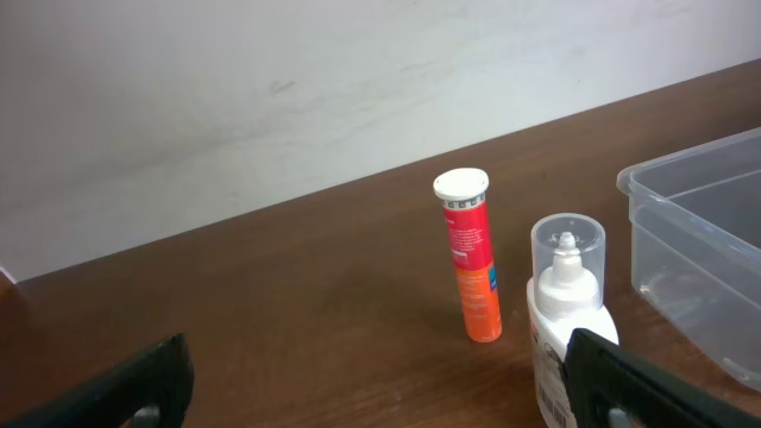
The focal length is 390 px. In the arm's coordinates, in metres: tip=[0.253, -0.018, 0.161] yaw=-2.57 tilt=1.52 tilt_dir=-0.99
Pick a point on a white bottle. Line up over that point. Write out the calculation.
White bottle: pixel (566, 308)
Where the gripper would land: below the picture
Error right in the picture ≈ 0.073 m
Error up in the picture ≈ 0.069 m
Picture right, in the arm's axes = (cos(yaw), sin(yaw)) = (cos(-2.57), sin(-2.57)) = (-0.841, -0.541)
Picture up, in the arm's axes = (-sin(yaw), cos(yaw)) = (0.541, -0.841)
Move = error right × picture right + error up × picture up = 0.073 × (-0.841, -0.541) + 0.069 × (0.541, -0.841) = (-0.024, -0.098) m
Goal = tip + move = (0.253, -0.018) + (-0.024, -0.098) = (0.229, -0.116) m
Length of the move = √((-0.024)² + (-0.098)²) = 0.101 m
Already lined up (within 0.02 m)? 0.101 ≥ 0.02, so no
